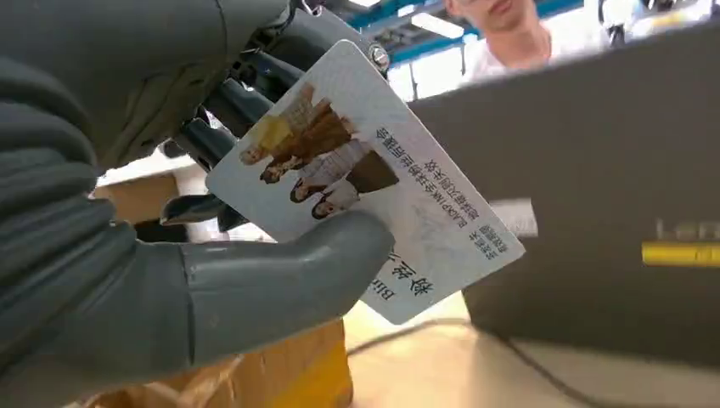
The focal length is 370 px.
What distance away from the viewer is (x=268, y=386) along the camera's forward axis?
0.232m

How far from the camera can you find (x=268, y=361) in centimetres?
23.2

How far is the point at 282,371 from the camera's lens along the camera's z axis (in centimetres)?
24.1

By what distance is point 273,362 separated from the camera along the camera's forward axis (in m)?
0.234

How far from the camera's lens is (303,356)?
256mm

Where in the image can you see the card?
(361, 174)
